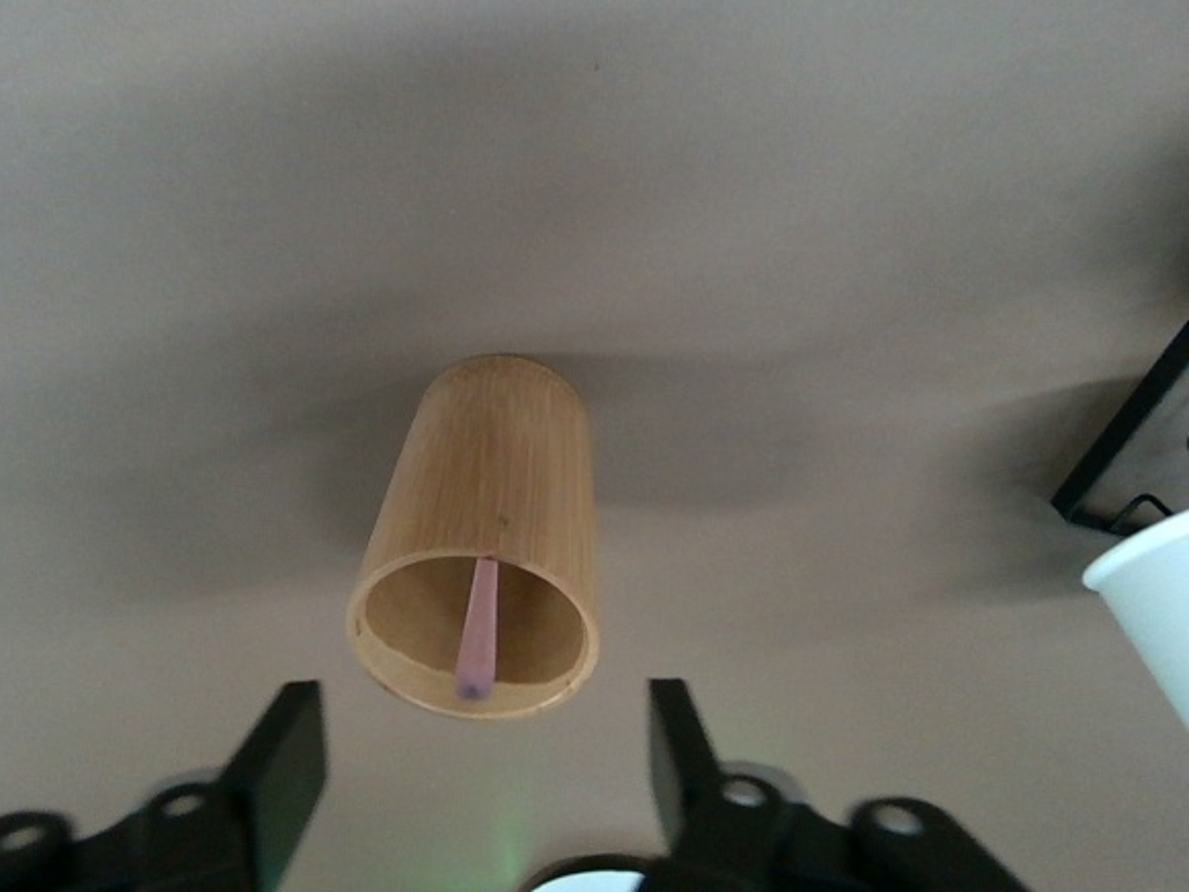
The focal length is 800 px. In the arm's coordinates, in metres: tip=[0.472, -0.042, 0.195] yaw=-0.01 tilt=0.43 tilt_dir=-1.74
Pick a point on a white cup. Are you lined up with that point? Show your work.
White cup: at (1140, 577)
Spot straight below the gripper: (541, 314)
Gap right in the picture ≈ 0.213 m
Gap up in the picture ≈ -0.055 m
Picture right, in the arm's axes = (cos(yaw), sin(yaw)) = (cos(-0.01), sin(-0.01)) = (1.000, -0.010)
Picture up, in the arm's axes = (-sin(yaw), cos(yaw)) = (0.010, 1.000)
Move = gap right × picture right + gap up × picture up = 0.213 × (1.000, -0.010) + (-0.055) × (0.010, 1.000) = (0.212, -0.057) m
New position = tip + move = (0.472, -0.042) + (0.212, -0.057) = (0.684, -0.099) m
Distance to move = √(0.212² + (-0.057)²) = 0.220 m
Lined up (within 0.02 m)? 0.220 ≥ 0.02, so no
